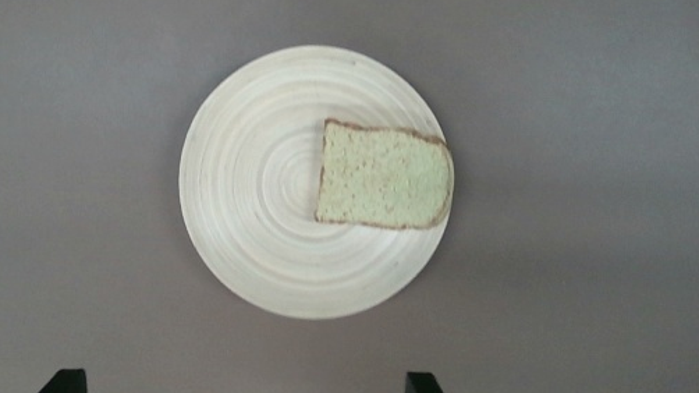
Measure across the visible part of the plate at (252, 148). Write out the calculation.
Physical size: about 30.7 cm
Edge pixels: (305, 46), (319, 319)
Size in pixels = sqrt((319 - 305)^2 + (319 - 46)^2) = 273 px
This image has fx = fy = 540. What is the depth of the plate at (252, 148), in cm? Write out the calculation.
Depth = focal length * physical size / size in pixels = 540 * 30.7 / 273 = 60.7 cm
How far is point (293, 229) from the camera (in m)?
0.630
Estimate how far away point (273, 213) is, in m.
0.630
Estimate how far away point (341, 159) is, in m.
0.596
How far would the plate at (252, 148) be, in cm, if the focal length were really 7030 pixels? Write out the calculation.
Depth = focal length * physical size / size in pixels = 7030 * 30.7 / 273 = 790.6 cm
